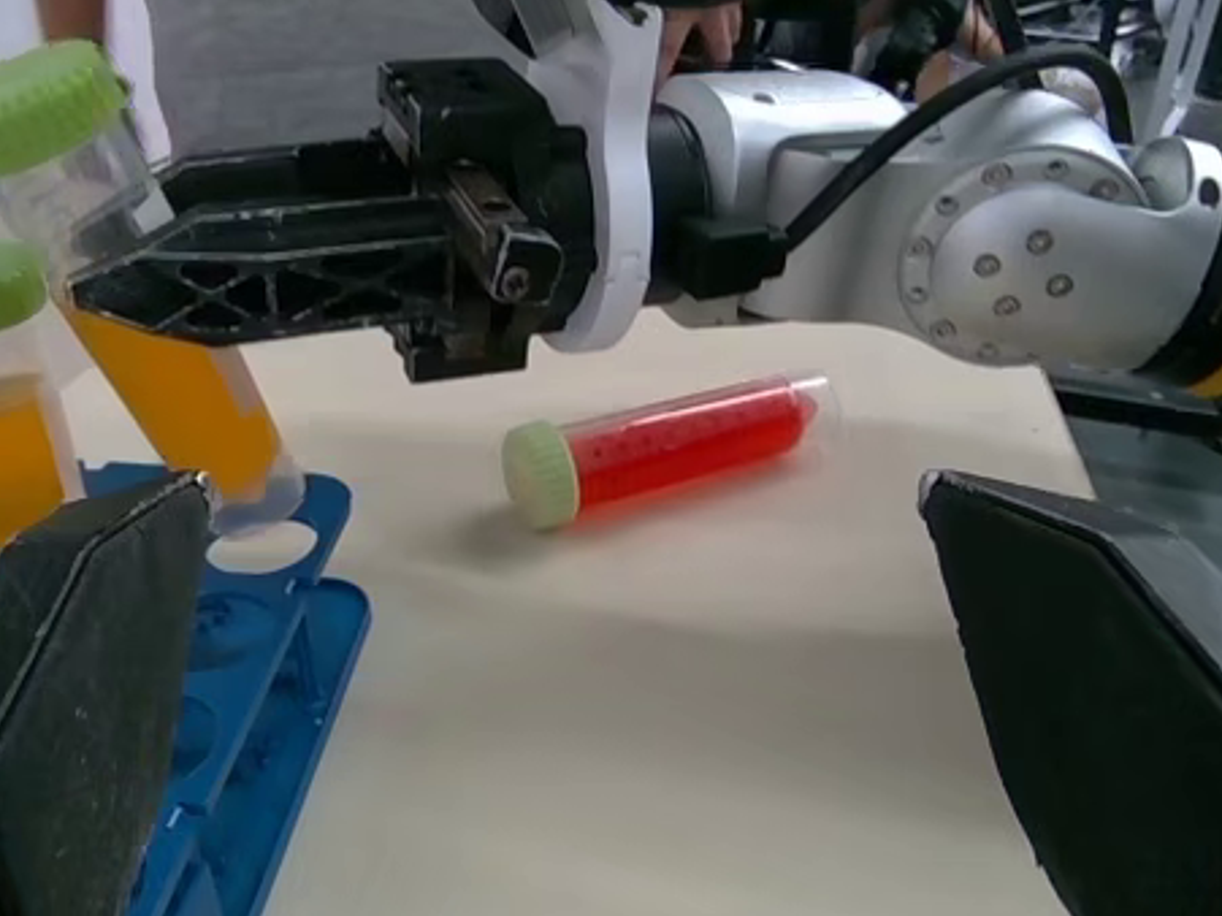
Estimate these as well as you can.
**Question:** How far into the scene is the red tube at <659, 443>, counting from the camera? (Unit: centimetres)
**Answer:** 35.6 cm

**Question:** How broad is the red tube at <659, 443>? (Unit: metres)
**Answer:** 0.029 m

